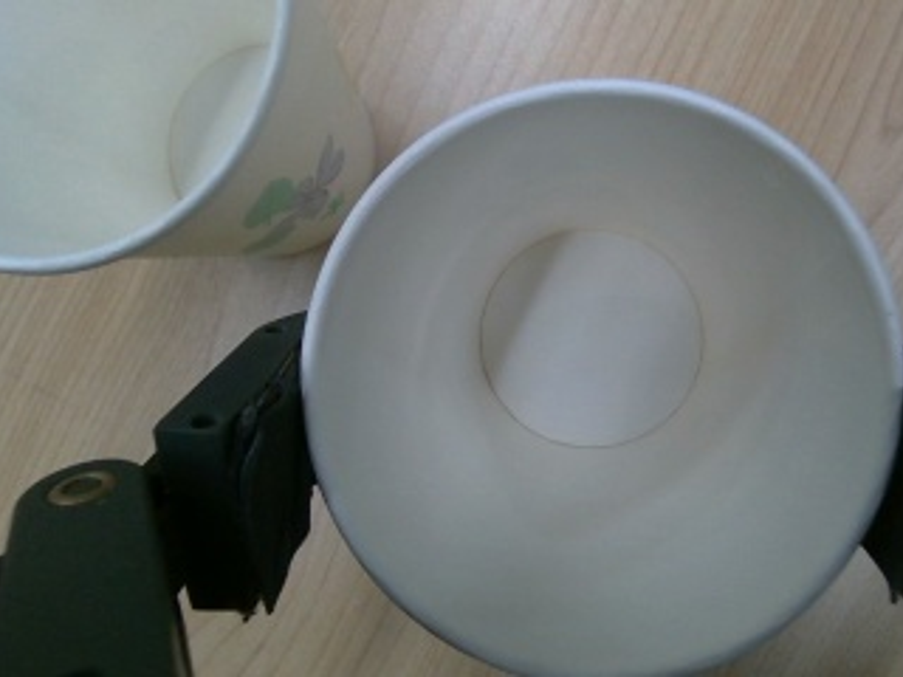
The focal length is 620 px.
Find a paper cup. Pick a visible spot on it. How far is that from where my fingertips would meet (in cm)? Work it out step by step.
Where the fingertips would meet: pixel (551, 349), depth ≈ 11.2 cm
Paper cup: pixel (605, 368), depth ≈ 13.6 cm
Ahead = object depth − fingertip depth = 13.6 − 11.2 = 2.4 cm
Right of the fingertips ≈ 1.4 cm
Down from the fingertips ≈ 0.5 cm
Straight-line distance = √(ahead² + right² + down²) = √(2.4² + 1.4² + 0.5²) = 2.8 cm
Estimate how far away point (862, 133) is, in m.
0.147
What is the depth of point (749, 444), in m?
0.096
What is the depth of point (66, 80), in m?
0.121
